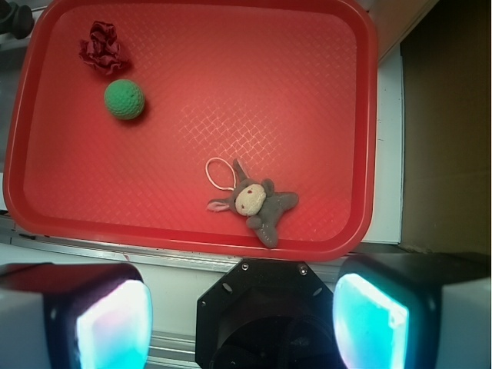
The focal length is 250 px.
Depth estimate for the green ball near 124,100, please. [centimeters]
25.0 centimeters
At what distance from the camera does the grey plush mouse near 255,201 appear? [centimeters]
24.1 centimeters
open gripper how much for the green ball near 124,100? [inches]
1.6 inches
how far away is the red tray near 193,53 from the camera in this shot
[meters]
0.288 meters
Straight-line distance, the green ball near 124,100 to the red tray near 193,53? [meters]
0.100 meters
